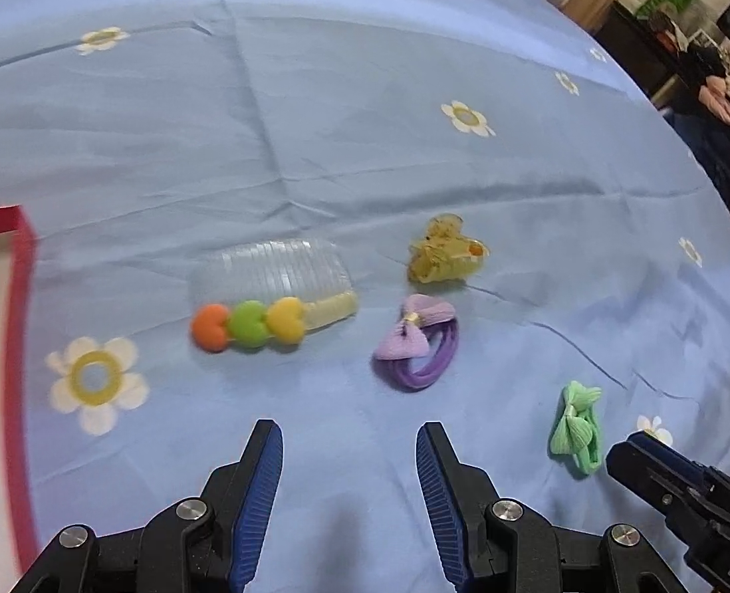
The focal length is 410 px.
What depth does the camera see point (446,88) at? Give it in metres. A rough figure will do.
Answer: 0.35 m.
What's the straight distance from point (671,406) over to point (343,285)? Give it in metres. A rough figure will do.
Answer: 0.26 m.
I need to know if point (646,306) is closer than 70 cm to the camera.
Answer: Yes.
